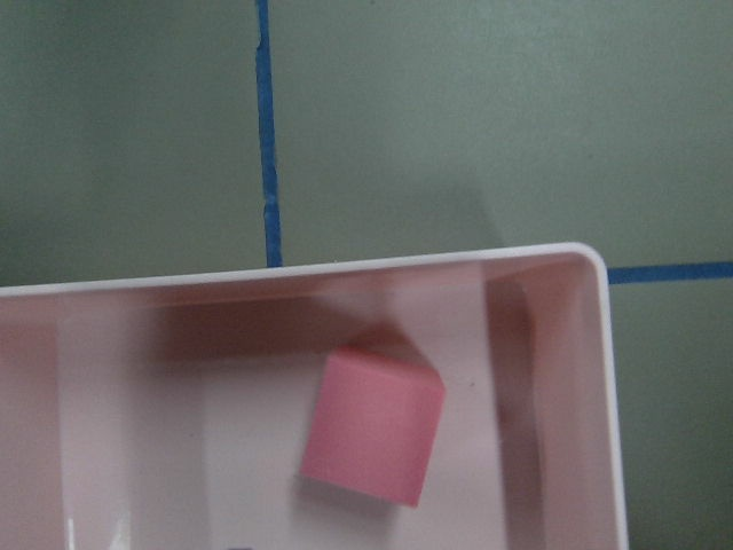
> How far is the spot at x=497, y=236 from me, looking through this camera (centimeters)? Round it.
~34 cm
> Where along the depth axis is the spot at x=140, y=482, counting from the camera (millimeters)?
~339 mm
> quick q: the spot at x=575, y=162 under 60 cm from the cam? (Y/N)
Y
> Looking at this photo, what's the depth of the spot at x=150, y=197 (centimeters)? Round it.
~35 cm
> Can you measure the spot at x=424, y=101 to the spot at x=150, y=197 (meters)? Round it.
~0.19 m
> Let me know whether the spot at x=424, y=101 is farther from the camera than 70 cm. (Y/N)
N
